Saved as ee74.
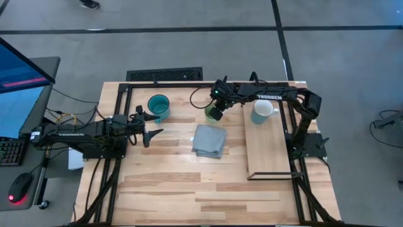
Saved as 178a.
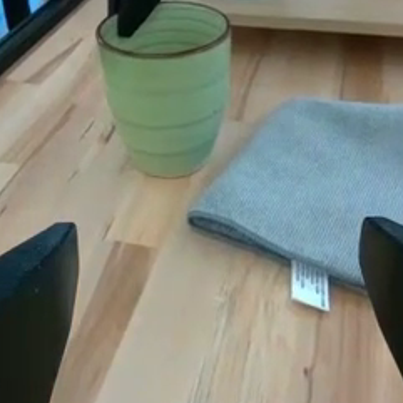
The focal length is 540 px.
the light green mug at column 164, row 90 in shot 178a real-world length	12.1 centimetres
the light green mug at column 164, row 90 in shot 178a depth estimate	32.6 centimetres
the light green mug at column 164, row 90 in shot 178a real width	8.1 centimetres
